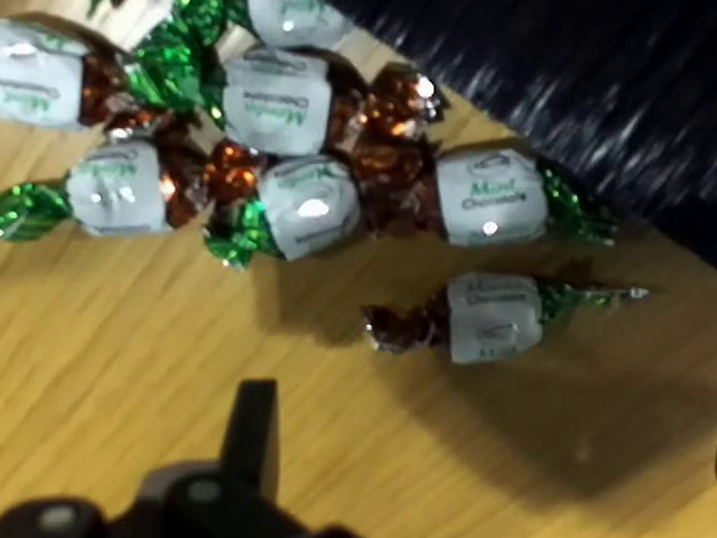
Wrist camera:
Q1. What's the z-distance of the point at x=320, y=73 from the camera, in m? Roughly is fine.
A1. 0.17m

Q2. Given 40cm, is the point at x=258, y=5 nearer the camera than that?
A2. yep

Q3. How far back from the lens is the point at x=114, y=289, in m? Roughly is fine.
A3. 0.20m

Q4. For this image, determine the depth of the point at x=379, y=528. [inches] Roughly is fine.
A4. 9in

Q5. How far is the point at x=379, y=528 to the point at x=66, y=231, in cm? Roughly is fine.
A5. 12cm

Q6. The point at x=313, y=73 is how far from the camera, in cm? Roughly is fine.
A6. 17cm

